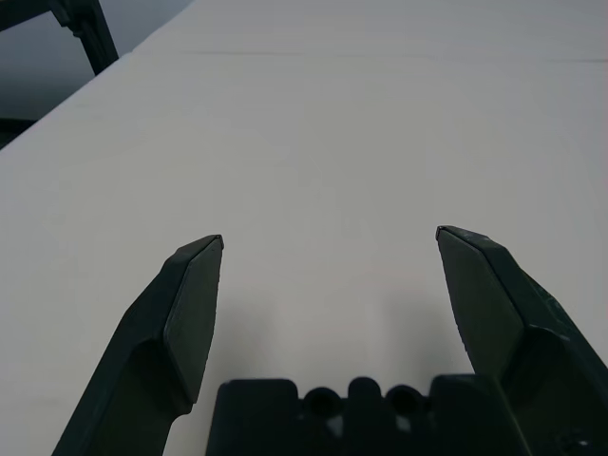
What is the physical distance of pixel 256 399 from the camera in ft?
0.208

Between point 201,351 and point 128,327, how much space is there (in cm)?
2.4

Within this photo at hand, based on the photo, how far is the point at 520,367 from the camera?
0.255ft

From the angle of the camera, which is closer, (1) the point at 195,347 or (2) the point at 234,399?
(2) the point at 234,399

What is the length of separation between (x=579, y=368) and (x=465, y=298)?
37mm

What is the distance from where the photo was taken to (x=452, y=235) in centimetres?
11.3

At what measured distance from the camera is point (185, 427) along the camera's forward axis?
13.7cm

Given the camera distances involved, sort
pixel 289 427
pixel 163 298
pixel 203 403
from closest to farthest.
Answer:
pixel 289 427 → pixel 163 298 → pixel 203 403

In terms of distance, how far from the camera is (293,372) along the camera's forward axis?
153mm

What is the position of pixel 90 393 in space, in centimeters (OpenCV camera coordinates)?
(-3.8, 2.9, 6.5)

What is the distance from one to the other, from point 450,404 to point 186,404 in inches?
2.29

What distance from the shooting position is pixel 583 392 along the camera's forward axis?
0.065m

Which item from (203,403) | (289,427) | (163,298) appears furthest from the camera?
(203,403)

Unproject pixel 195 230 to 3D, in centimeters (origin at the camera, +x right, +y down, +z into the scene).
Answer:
(-6.2, 0.0, 21.4)

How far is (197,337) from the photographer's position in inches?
3.74

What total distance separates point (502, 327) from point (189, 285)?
7.3cm

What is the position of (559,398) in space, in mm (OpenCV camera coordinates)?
(48, 32, 70)

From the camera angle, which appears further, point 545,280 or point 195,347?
point 545,280

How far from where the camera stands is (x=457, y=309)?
107 mm

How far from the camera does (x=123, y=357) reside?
0.233 feet

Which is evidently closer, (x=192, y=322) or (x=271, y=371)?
(x=192, y=322)

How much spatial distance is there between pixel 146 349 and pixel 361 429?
0.147 ft
